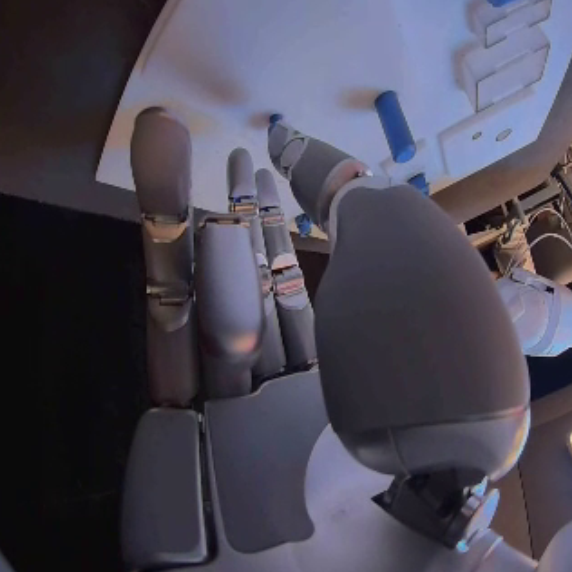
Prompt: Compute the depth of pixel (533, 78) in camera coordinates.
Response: 9.4 centimetres

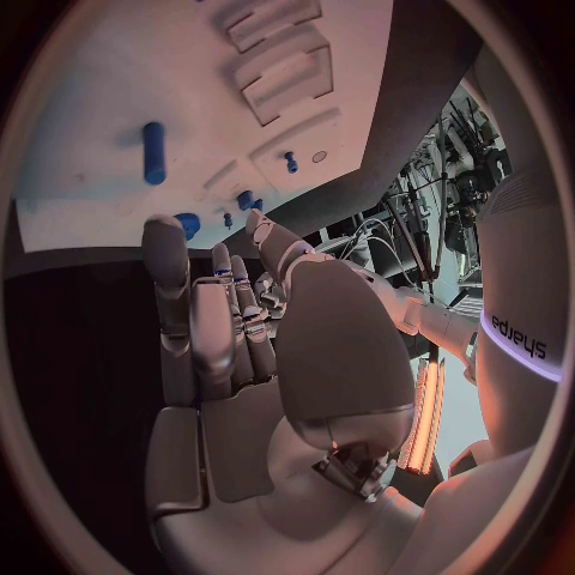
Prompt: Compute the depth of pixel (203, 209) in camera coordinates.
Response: 22.9 centimetres

